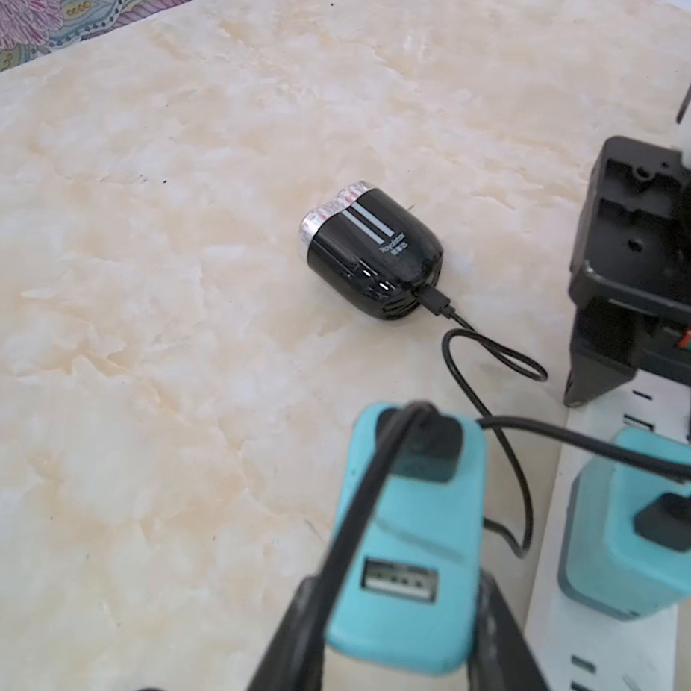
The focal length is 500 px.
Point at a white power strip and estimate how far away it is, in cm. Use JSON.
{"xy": [607, 672], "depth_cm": 15.6}
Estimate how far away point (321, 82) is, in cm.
37.4
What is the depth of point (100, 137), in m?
0.335
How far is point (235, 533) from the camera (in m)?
0.201
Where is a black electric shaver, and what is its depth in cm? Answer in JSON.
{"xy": [374, 252], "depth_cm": 24.1}
